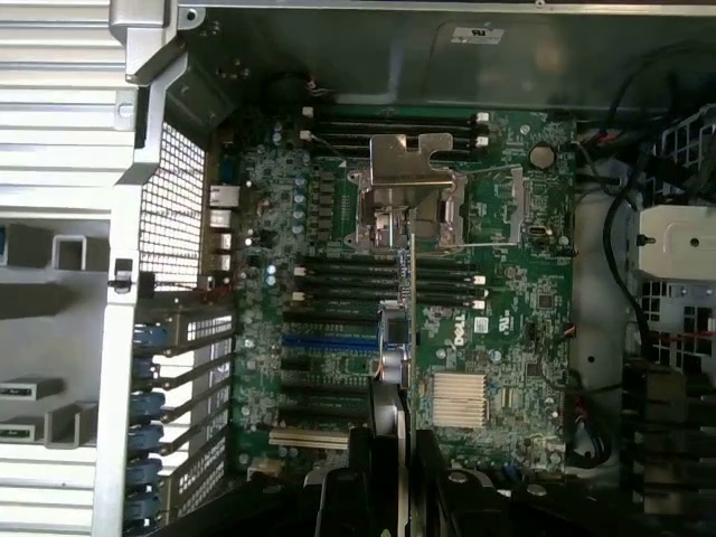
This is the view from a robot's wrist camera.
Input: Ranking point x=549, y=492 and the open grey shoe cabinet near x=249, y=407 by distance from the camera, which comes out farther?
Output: Not visible.
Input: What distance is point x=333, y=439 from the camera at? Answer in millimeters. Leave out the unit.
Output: 364
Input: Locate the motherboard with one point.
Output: x=492, y=281
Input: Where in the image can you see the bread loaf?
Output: No bread loaf in this image.
